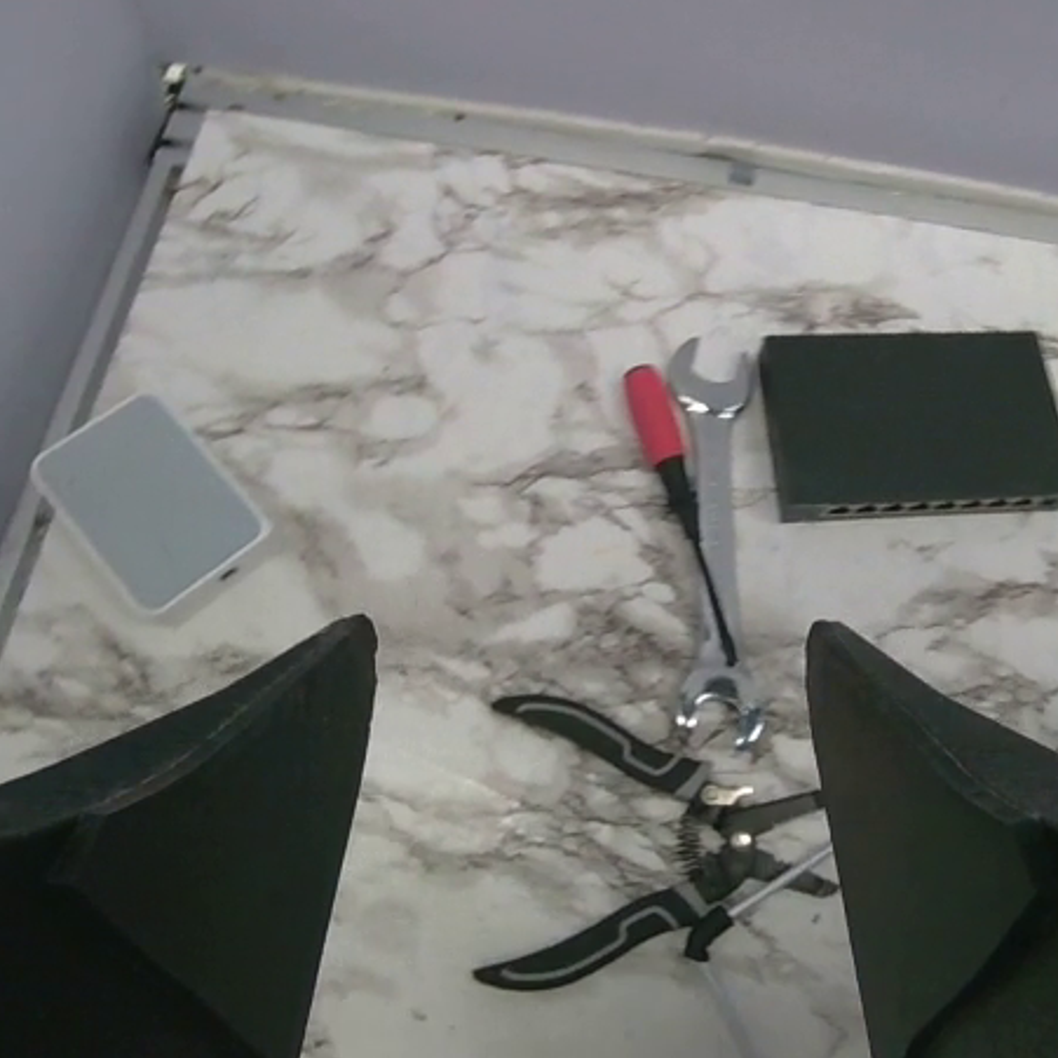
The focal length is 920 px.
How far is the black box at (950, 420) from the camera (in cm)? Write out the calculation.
Real size ≈ 16.0 cm
Edges: (768, 429), (1056, 415)
Size in the image = sqrt((1056 - 768)^2 + (429 - 415)^2) = 288 px
Depth = focal length * real size / size in the image = 920 * 16.0 / 288 = 51.1 cm
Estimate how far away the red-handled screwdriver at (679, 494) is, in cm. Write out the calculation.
Real size ≈ 16.4 cm
Edges: (637, 366), (736, 662)
Size in the image = sqrt((736 - 637)^2 + (662 - 366)^2) = 312 px
Depth = focal length * real size / size in the image = 920 * 16.4 / 312 = 48.4 cm
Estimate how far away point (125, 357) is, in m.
0.482
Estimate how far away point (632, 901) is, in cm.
40.3
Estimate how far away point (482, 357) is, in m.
0.502
